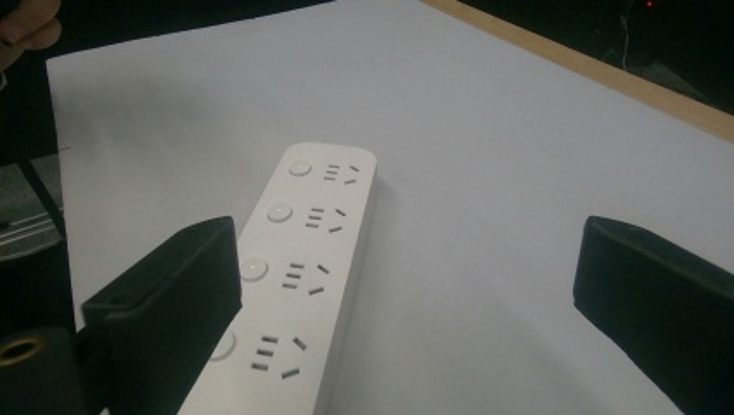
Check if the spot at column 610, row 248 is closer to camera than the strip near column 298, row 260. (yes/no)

Yes

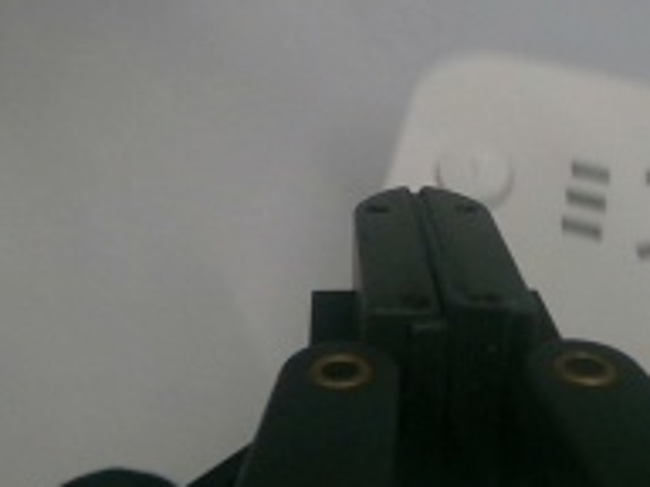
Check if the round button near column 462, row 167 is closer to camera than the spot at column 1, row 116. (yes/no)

Yes

